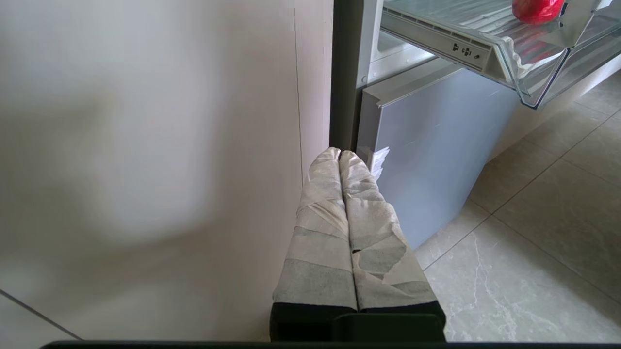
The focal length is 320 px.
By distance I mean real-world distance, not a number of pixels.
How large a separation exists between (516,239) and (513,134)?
1.448ft

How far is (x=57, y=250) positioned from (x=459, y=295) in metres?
1.092

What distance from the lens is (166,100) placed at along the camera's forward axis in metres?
0.372

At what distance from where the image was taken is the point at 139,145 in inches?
15.22

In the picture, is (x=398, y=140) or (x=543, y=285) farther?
(x=543, y=285)

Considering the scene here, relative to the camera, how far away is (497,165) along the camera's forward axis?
142.3 cm

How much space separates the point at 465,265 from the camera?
1123 mm

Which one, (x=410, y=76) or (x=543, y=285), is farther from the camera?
(x=543, y=285)

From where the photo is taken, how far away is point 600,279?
1.083m

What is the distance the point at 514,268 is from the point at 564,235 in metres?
0.275

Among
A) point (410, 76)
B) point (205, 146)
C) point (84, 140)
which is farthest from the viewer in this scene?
point (410, 76)

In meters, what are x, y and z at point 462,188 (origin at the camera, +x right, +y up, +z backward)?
(0.510, -0.039, -1.039)

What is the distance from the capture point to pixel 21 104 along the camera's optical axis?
299 millimetres

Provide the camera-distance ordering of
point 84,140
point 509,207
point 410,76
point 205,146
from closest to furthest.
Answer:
point 84,140 → point 205,146 → point 410,76 → point 509,207

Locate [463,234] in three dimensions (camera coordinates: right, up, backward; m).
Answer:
(0.593, -0.222, -1.204)

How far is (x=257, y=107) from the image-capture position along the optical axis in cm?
45.6

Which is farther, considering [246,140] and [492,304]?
[492,304]

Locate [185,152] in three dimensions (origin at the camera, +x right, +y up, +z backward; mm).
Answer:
(-162, 31, -431)

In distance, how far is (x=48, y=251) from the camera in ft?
1.328

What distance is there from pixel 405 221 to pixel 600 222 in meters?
0.933

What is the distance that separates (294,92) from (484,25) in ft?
1.231

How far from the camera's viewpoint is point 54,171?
351 mm

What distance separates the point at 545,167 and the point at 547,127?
0.292 m
